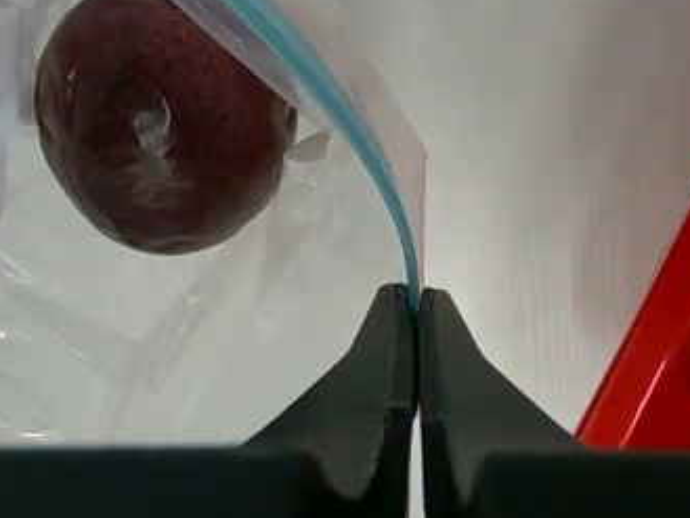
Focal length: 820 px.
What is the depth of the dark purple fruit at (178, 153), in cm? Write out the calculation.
Actual size: about 5.7 cm
Endpoints: (50, 38), (250, 218)
Apparent size = sqrt((250 - 50)^2 + (218 - 38)^2) = 269 px
Depth = focal length * actual size / apparent size = 820 * 5.7 / 269 = 17.4 cm
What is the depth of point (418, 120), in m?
0.291
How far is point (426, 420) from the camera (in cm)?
8.9
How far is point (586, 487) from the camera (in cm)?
3.3
